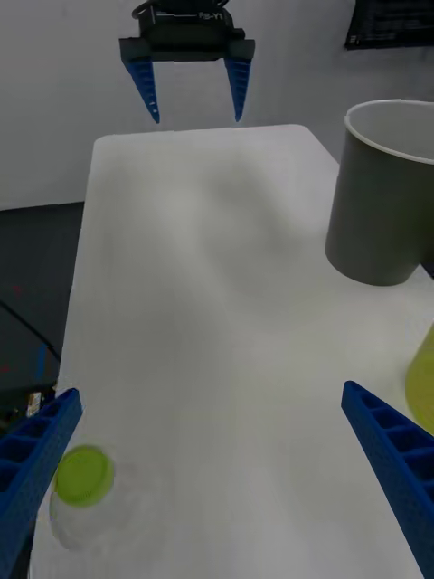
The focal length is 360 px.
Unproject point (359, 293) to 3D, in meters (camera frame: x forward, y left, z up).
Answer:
(0.577, -0.238, 0.000)

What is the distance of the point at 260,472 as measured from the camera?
0.388 meters

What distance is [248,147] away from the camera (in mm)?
933

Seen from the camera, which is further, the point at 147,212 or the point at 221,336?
the point at 147,212

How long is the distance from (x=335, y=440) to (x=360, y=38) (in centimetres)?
156.5

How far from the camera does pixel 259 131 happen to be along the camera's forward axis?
100.1cm

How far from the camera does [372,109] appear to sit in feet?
1.770

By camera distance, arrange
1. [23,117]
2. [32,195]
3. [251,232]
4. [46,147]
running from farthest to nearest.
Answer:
[32,195]
[46,147]
[23,117]
[251,232]

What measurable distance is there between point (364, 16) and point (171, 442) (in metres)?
1.637

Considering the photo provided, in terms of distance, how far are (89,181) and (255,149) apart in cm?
42.6

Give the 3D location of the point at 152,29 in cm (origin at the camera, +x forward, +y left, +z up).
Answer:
(42.5, 7.3, 31.9)

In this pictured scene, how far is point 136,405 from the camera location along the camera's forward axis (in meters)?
0.437

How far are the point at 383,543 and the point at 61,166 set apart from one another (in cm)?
197.9

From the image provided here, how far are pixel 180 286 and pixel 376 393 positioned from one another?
1.065 ft

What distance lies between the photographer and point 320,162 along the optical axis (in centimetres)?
88.2

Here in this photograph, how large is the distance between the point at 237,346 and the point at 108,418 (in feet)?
0.633

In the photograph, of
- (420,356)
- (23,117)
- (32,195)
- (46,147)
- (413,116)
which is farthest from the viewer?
(32,195)

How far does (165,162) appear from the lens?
0.871 m

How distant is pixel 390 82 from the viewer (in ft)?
6.107

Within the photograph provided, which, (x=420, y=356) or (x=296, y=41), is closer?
(x=420, y=356)

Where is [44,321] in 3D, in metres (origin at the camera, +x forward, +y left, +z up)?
(1.452, 0.690, -0.116)

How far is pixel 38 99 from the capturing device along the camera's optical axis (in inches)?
62.31

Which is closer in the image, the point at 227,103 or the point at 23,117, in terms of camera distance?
the point at 23,117
